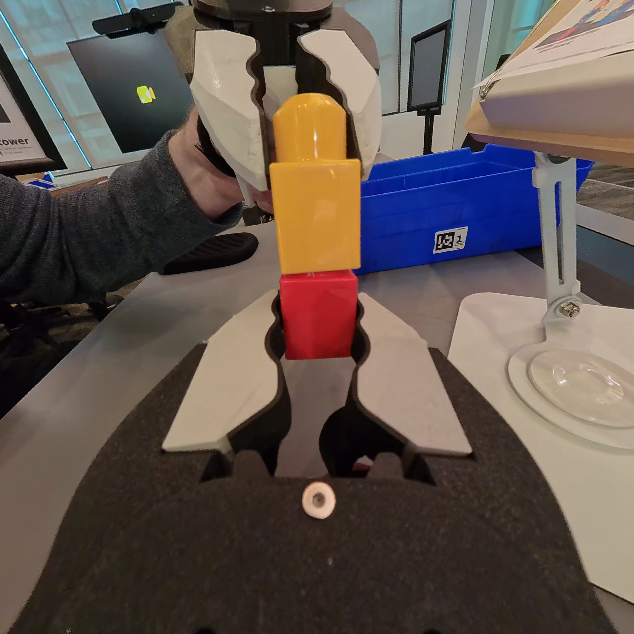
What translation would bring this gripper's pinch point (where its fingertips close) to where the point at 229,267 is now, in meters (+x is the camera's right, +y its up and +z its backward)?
(-0.152, 0.075, -0.316)

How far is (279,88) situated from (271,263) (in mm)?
307

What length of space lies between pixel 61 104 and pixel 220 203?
6.139 metres

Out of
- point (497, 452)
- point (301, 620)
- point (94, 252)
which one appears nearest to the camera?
point (301, 620)

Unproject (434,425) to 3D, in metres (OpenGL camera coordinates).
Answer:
(0.030, -0.027, -0.067)

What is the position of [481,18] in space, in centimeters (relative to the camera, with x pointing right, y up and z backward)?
(206.4, 374.5, -333.6)

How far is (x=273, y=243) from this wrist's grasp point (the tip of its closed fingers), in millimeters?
410

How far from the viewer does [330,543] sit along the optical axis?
4.4 cm

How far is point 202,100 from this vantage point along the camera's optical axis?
102 millimetres

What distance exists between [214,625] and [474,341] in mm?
251

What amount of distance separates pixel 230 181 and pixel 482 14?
5.251 meters

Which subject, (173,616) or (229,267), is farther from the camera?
(229,267)

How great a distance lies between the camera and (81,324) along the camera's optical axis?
1898mm

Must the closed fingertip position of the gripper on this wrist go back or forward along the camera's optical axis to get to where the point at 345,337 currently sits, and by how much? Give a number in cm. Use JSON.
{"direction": "back", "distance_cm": 2.5}

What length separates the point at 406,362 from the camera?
0.085 meters

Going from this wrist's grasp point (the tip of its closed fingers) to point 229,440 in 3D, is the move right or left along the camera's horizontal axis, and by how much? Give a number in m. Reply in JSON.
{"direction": "left", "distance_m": 0.022}

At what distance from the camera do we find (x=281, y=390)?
75 millimetres

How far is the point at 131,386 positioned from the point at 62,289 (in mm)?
140

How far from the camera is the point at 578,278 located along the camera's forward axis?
0.950 feet

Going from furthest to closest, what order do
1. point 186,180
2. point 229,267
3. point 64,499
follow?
point 229,267, point 186,180, point 64,499

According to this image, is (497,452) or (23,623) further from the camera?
(497,452)

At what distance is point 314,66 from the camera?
0.400 ft

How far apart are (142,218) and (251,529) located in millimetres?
283

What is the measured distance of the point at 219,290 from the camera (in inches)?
15.59

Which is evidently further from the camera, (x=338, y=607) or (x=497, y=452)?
(x=497, y=452)

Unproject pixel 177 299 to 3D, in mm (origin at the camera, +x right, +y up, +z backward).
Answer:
(-206, 26, -392)

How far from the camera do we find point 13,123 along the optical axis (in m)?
0.518
